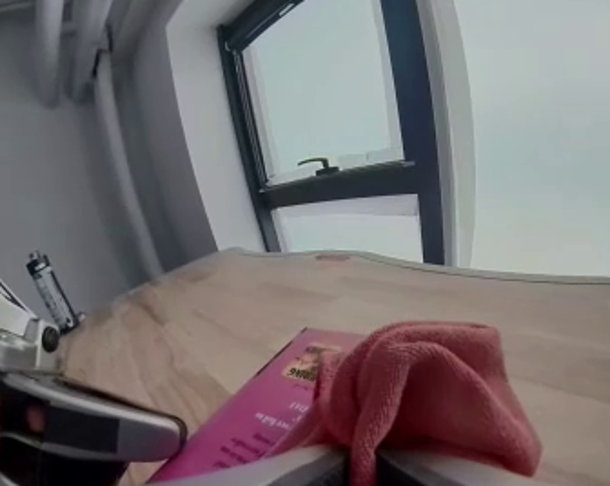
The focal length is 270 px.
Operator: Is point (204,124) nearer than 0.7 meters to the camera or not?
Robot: No
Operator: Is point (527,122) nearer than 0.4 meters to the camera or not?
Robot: No
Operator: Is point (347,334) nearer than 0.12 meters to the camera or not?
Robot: No
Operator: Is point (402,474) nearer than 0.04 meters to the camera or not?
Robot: No
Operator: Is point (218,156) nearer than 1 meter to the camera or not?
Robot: No
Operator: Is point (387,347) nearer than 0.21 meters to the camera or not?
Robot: Yes
